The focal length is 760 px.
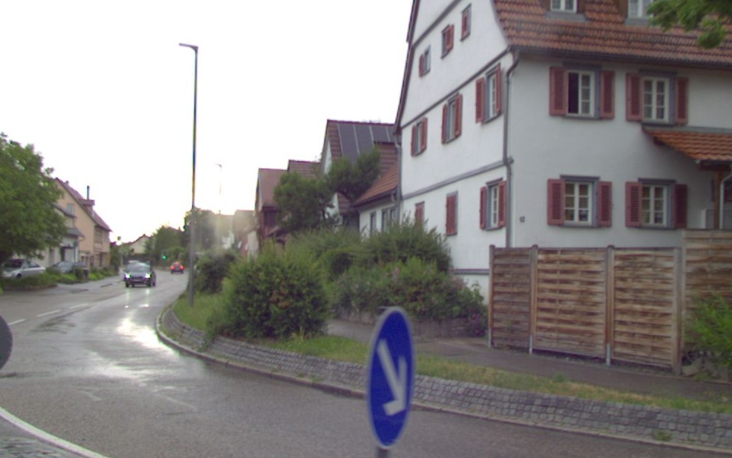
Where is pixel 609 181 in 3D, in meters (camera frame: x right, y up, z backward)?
(5.43, 1.03, -17.26)

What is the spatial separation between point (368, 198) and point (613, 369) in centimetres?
1899

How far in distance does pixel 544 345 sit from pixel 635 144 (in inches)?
242

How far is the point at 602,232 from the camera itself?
17084 mm

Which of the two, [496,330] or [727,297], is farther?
[496,330]

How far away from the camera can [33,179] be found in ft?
148

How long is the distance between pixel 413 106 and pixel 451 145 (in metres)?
4.02

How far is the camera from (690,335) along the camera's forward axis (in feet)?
37.5

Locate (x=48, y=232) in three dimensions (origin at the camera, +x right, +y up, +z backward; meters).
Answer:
(-19.48, -0.17, -45.73)

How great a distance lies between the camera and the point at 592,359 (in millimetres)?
13126

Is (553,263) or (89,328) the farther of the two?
(89,328)

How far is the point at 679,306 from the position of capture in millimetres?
11497

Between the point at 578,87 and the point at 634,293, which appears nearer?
the point at 634,293

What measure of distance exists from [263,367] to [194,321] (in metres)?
6.61

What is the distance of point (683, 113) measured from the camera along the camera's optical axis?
17.7 meters

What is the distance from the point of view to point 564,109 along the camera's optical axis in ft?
55.6

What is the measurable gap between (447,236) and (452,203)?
0.89 m

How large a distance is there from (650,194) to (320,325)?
8440mm

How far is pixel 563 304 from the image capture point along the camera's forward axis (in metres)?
13.4

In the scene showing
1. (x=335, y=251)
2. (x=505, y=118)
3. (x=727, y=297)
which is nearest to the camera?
(x=727, y=297)

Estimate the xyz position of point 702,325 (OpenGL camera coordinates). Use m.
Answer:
(4.93, -1.38, -11.35)

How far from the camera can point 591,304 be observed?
42.5 feet

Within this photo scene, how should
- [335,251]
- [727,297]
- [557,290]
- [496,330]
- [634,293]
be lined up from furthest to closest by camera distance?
1. [335,251]
2. [496,330]
3. [557,290]
4. [634,293]
5. [727,297]
